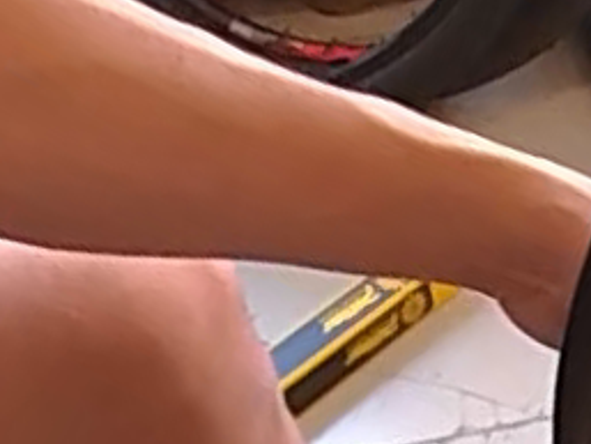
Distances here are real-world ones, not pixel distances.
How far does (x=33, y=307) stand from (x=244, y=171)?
0.146 metres

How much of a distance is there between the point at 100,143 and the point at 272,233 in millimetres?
60

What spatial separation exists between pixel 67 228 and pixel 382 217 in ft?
0.313

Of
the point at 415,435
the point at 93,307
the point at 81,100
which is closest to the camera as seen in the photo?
the point at 81,100

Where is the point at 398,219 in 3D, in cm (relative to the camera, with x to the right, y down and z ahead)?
(3.3, -0.1, 42.8)

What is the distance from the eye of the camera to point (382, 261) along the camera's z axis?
0.442 meters

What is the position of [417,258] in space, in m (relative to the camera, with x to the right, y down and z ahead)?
(0.040, 0.012, 0.442)

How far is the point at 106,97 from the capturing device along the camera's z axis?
410mm

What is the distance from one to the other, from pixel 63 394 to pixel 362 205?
0.578 feet

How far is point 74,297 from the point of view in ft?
1.754

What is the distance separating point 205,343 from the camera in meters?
0.569

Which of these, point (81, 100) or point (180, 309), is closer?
point (81, 100)

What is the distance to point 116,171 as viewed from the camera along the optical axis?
0.414 metres

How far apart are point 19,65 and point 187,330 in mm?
181

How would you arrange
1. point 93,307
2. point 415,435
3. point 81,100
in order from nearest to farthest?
point 81,100, point 93,307, point 415,435

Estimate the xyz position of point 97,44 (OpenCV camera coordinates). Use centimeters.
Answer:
(-5.8, -5.2, 41.2)

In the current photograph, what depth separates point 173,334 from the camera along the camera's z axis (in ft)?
1.827

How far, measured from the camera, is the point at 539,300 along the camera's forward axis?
1.457 feet

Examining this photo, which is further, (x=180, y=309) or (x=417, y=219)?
(x=180, y=309)

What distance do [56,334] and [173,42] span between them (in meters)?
0.158

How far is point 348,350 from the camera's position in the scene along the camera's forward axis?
3.821 feet

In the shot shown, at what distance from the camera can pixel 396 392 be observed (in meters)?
1.145

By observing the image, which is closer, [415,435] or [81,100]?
[81,100]
